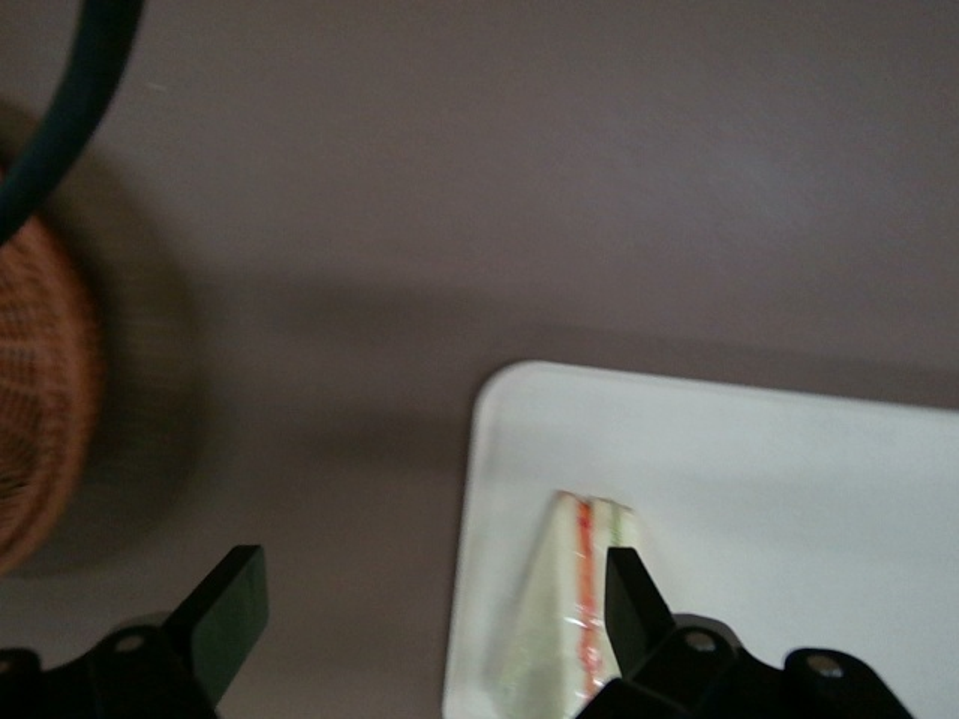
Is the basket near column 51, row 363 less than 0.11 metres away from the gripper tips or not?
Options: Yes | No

No

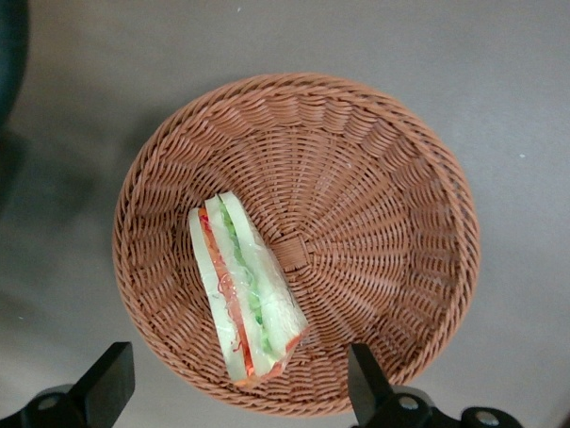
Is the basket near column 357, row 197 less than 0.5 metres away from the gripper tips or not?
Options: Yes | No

Yes

